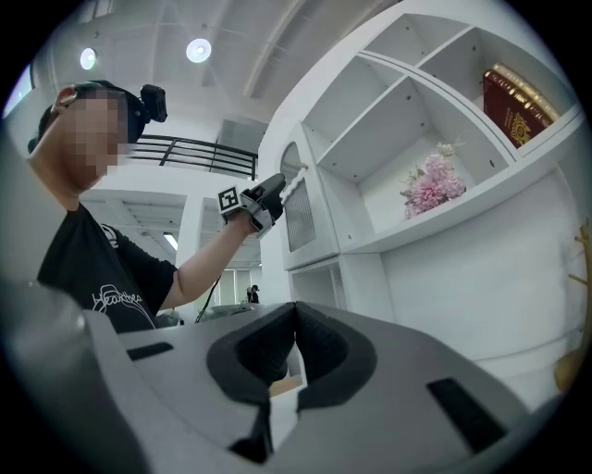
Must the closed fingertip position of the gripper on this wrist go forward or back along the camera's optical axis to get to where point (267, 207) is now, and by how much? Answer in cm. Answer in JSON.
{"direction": "forward", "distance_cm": 25.8}

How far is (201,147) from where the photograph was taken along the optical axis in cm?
208.5

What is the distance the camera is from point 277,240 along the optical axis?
1.323 metres

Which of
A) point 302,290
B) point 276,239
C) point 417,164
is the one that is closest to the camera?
point 417,164

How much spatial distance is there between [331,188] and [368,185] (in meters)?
0.205

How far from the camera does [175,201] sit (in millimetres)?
1511

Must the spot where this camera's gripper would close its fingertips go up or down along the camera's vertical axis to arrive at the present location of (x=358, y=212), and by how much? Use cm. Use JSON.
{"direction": "up", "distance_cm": 13.2}

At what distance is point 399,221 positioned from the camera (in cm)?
41.5

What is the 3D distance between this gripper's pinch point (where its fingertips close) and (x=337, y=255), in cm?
27.5

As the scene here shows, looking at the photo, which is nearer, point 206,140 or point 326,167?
point 326,167

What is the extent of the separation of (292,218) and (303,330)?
0.490m

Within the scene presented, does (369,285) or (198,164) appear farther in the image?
(198,164)

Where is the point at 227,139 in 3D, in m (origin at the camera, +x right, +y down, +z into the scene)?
(-1.756, -2.457, 2.998)

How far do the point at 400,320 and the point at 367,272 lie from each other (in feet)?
0.768

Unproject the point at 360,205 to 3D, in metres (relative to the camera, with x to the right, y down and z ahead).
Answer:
(0.254, -0.114, 0.509)

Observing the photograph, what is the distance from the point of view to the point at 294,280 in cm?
54.5

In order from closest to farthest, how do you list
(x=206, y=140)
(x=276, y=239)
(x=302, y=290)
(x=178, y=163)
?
1. (x=302, y=290)
2. (x=276, y=239)
3. (x=178, y=163)
4. (x=206, y=140)

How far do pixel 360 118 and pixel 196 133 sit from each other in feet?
11.577

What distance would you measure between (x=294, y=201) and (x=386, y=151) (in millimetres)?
397

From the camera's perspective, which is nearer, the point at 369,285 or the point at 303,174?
the point at 369,285

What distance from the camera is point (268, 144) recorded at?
1.860m

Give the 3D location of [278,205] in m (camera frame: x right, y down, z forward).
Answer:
(-0.046, -0.083, 0.392)

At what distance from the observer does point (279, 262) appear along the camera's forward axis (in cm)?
122.5

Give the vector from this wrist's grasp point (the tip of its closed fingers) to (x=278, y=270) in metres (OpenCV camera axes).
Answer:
(-0.138, 0.277, 1.123)

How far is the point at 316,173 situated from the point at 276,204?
0.586 ft

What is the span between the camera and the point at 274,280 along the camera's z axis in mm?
1307

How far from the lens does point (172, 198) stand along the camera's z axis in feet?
4.771
